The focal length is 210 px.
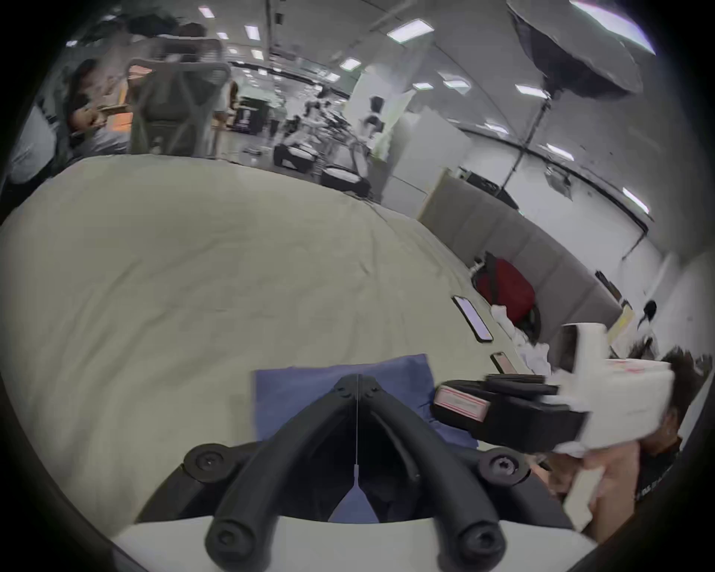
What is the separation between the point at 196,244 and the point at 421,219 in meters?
1.170

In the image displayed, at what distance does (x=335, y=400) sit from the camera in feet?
0.273

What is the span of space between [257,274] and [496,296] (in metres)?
0.745

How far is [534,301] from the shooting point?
59.5 centimetres

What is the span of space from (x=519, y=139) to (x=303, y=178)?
21.665ft

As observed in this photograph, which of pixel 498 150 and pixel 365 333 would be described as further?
pixel 498 150

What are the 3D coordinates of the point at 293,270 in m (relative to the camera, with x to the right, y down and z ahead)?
(-0.113, -0.029, 0.358)

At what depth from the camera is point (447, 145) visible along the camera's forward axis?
256.2 centimetres

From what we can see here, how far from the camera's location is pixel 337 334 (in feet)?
0.962

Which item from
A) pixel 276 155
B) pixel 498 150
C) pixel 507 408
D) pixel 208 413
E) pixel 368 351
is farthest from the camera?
pixel 498 150

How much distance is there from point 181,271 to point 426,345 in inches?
16.47

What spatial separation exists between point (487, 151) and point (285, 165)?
6.374 metres

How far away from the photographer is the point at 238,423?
0.487 feet

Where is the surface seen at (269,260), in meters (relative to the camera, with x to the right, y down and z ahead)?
(-0.156, -0.047, 0.351)

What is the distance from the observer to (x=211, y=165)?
611 millimetres

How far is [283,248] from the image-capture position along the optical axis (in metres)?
0.397

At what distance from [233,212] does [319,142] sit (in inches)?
142.90

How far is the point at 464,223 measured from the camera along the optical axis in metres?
0.935

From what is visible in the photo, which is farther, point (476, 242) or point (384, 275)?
point (476, 242)

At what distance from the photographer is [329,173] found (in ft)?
8.448

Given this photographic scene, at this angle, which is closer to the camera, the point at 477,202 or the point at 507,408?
the point at 507,408

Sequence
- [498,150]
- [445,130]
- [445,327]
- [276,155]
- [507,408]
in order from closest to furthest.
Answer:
[507,408] < [445,327] < [445,130] < [276,155] < [498,150]

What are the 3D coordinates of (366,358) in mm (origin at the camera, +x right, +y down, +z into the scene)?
(12, 100, 282)
